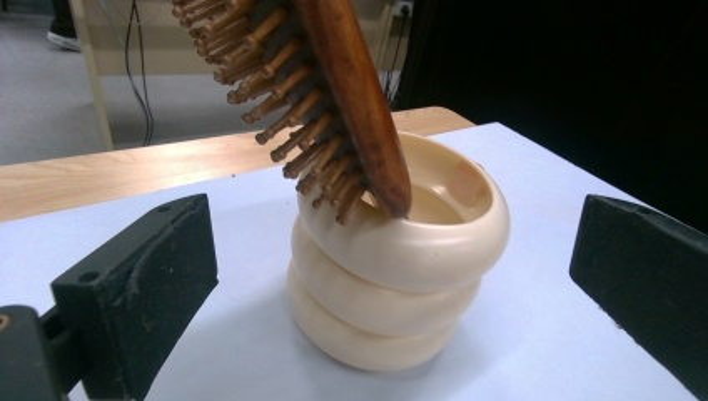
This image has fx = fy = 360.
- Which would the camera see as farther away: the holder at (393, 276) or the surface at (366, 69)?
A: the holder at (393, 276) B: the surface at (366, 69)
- A
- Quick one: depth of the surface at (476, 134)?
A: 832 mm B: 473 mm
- B
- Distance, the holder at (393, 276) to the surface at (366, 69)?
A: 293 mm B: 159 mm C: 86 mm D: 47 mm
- C
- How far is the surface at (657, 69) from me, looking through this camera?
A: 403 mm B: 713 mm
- B
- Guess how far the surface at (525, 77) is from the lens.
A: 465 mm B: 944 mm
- B
